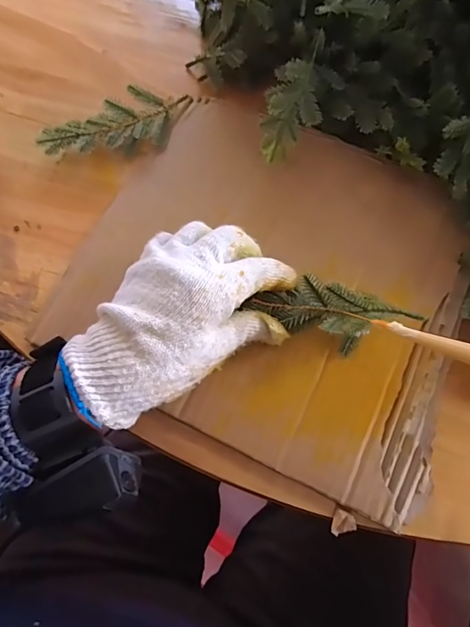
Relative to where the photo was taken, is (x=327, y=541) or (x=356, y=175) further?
(x=327, y=541)

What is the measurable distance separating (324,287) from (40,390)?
18.5cm

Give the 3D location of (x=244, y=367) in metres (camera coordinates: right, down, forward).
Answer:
(0.006, 0.037, 0.298)

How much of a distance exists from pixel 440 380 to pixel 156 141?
288 millimetres

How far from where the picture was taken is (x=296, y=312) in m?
0.30

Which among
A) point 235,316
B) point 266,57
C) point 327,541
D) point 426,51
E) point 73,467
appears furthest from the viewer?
point 327,541

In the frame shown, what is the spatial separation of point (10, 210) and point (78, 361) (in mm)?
175

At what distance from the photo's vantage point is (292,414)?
0.29 meters

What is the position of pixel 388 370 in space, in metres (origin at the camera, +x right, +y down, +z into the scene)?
(0.106, 0.039, 0.299)

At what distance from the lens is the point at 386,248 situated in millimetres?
322

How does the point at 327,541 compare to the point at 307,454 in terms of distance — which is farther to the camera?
the point at 327,541

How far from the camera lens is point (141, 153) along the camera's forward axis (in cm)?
35.7

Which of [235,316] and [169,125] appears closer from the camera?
[235,316]

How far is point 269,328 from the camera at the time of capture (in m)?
0.29

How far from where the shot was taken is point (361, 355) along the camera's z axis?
0.30 meters

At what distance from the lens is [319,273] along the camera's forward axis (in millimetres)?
318

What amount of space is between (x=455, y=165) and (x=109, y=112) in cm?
27.1

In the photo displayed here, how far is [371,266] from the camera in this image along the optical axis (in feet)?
1.05

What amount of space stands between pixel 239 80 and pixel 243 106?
0.02 meters

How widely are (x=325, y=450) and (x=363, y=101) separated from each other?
26.4 centimetres

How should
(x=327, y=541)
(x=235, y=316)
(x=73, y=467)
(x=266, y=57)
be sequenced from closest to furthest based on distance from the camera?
(x=73, y=467) < (x=235, y=316) < (x=266, y=57) < (x=327, y=541)

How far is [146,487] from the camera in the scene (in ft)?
1.53

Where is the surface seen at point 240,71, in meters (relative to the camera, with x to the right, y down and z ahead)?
(0.005, -0.207, 0.361)
